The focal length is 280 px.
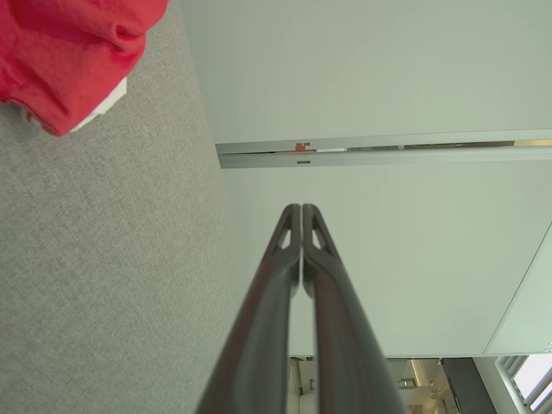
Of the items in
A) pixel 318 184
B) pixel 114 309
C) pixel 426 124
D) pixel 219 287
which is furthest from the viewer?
pixel 318 184

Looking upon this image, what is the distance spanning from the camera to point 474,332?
1.019 m

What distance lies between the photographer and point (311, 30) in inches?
22.78

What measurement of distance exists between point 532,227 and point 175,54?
0.997 meters

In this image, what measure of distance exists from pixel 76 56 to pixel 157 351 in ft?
0.768

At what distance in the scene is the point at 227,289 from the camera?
17.36 inches

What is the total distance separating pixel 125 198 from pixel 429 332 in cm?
120.2

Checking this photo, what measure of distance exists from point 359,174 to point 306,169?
0.484 ft

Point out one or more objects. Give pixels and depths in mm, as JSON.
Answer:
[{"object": "garment", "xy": [56, 52], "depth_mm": 135}]

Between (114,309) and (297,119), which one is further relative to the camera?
(297,119)

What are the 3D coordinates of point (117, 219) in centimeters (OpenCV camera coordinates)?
(-11.5, 0.9, 20.9)

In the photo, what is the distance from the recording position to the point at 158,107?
263 millimetres

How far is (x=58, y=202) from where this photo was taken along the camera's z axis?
164mm

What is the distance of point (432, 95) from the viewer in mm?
623

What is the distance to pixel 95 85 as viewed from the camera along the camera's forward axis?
146 millimetres

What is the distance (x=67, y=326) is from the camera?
171mm

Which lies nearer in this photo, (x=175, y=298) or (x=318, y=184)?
(x=175, y=298)

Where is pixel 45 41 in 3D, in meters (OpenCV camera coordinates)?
(-0.112, -0.080, 0.133)
